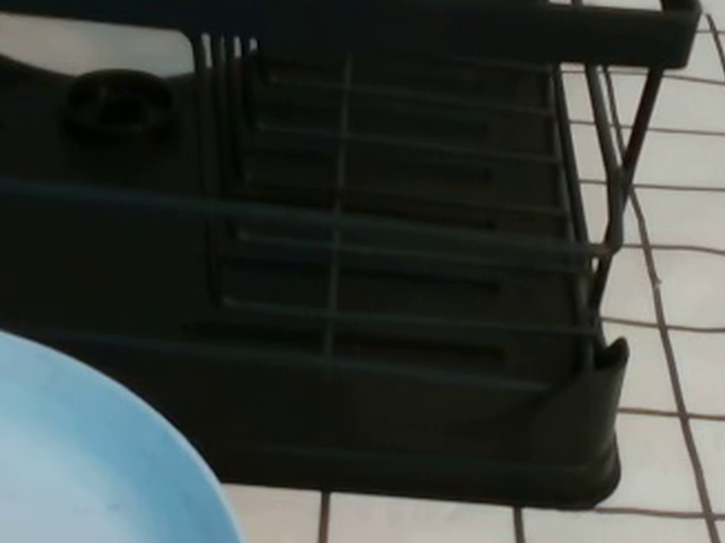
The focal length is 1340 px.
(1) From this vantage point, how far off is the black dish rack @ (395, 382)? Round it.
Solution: 0.33 m
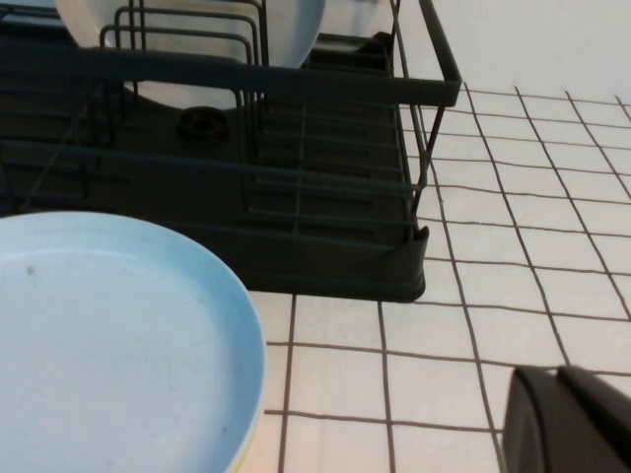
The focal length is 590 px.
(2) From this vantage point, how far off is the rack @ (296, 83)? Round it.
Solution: 0.26 m
